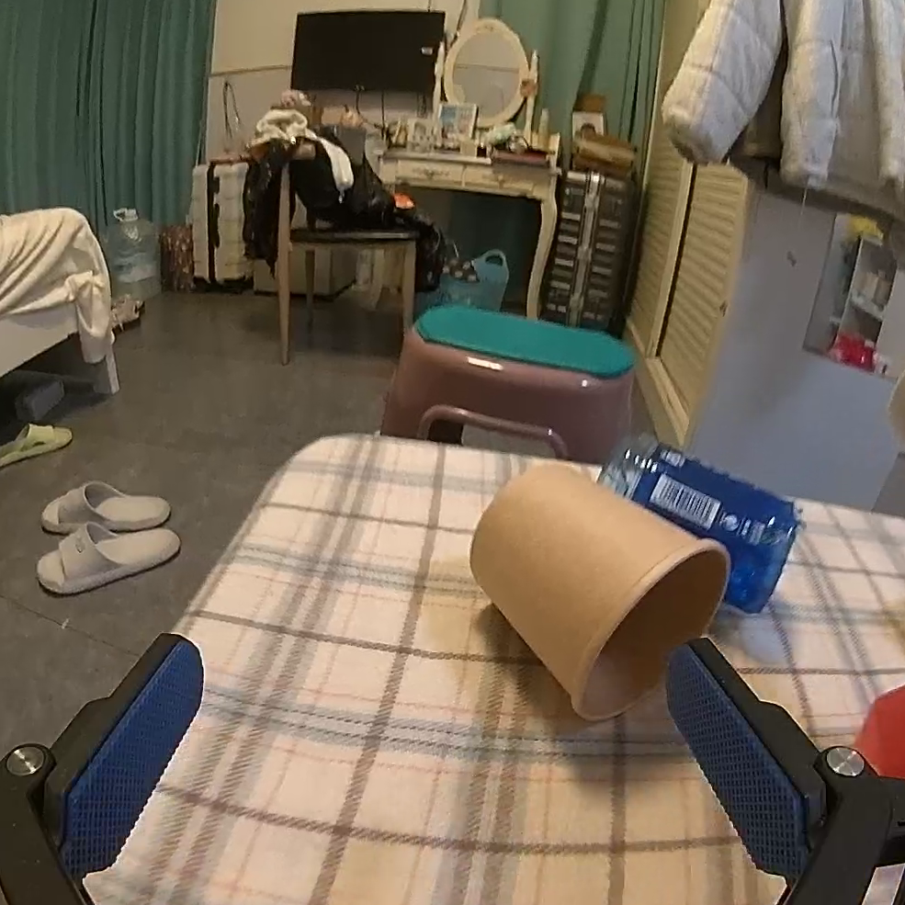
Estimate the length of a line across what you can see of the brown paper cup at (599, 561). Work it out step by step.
Actual span: about 7.3 cm
Edges: (546, 666), (631, 501)
Span in the image = sqrt((631 - 546)^2 + (666 - 501)^2) = 186 px
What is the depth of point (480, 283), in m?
1.845
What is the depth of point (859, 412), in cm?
107.3
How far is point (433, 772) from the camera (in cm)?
19.6
